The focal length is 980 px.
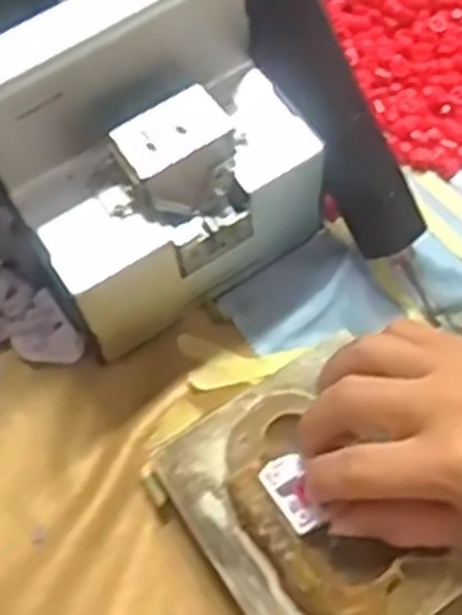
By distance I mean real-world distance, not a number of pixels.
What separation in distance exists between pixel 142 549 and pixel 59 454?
0.189ft

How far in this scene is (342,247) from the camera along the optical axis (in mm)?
474

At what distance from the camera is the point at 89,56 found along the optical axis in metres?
0.377

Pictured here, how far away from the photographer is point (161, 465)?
41.8 centimetres

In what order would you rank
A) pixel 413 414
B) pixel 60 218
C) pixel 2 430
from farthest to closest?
pixel 2 430, pixel 60 218, pixel 413 414

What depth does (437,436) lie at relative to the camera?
1.162 feet

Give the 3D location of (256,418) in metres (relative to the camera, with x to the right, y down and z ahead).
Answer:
(0.011, 0.047, 0.420)

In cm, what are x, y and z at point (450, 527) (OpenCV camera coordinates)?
(8.3, 8.3, 37.7)

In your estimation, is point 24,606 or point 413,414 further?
point 24,606

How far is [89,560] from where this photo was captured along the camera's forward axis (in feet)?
1.391

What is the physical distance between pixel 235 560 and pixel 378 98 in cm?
25.4

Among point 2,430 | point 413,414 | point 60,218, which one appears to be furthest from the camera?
point 2,430

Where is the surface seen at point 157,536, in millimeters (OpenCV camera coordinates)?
(-31, 97, 425)

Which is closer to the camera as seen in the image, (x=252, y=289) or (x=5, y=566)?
(x=5, y=566)

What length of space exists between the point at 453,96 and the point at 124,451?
25.0cm

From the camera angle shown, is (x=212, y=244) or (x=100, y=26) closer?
(x=100, y=26)

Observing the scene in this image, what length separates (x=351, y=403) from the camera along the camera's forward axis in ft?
1.241

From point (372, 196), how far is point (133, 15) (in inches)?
5.42

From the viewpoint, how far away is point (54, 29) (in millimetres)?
369

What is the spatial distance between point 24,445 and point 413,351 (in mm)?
182

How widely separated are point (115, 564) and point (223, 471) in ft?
0.200

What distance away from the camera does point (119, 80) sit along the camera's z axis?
1.309ft

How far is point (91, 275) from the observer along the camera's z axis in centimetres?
39.5
